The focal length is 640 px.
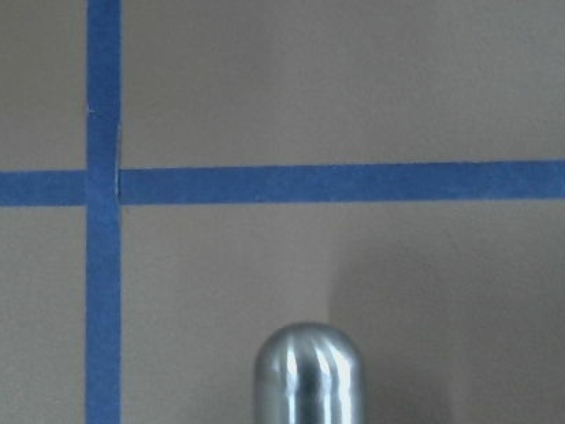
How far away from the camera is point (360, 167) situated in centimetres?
16.9

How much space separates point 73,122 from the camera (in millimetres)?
177

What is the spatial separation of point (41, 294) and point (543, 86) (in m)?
0.145

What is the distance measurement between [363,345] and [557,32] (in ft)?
0.313

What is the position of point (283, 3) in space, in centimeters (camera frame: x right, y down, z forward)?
(0.0, -5.6, 17.4)

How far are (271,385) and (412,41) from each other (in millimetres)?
96

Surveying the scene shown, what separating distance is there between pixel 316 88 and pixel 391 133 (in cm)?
2.3

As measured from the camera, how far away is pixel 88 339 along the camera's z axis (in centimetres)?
17.3

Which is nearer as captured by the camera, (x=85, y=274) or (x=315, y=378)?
(x=315, y=378)

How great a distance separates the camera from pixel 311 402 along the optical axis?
148 mm

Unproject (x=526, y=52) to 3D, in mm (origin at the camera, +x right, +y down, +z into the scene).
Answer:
(63, -41, 168)

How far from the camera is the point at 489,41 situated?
169mm

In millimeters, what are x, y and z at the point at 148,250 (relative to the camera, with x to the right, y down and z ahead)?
(-37, 11, 172)

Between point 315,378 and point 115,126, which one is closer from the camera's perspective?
point 315,378

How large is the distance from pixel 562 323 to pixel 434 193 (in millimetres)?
46

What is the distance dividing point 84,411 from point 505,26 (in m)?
0.152

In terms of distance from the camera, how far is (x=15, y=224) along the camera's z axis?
0.580ft

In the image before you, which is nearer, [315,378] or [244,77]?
[315,378]

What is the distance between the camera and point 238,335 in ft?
0.551

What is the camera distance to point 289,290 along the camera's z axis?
168mm

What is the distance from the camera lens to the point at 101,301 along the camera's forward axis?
0.173 m
